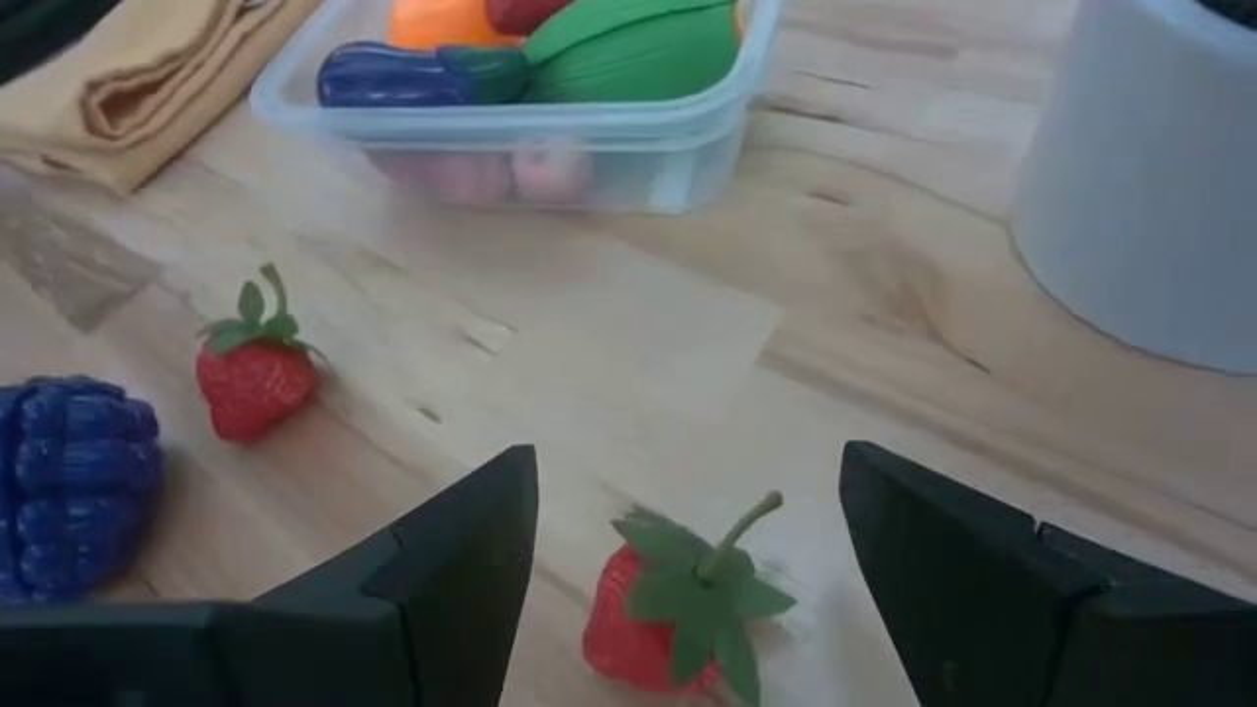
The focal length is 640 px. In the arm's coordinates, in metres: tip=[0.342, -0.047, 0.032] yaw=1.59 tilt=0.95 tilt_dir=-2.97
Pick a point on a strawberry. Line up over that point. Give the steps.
Strawberry: pixel (256, 374)
Going straight down, the gripper lands at: (710, 527)
Offset right in the image ~ -0.130 m
Offset up in the image ~ 0.054 m
Image right, in the arm's axes = (cos(yaw), sin(yaw)) = (cos(1.59), sin(1.59)) = (-0.019, 1.000)
Image up, in the arm's axes = (-sin(yaw), cos(yaw)) = (-1.000, -0.019)
Move = offset right * image right + offset up * image up = -0.130 * (-0.019, 1.000) + 0.054 * (-1.000, -0.019) = (-0.052, -0.131) m
Goal = tip + move = (0.342, -0.047) + (-0.052, -0.131) = (0.290, -0.178) m
Length of the move = sqrt((-0.052)**2 + (-0.131)**2) = 0.141 m
Lined up to begin with (within 0.02 m)? 0.141 >= 0.02, so no
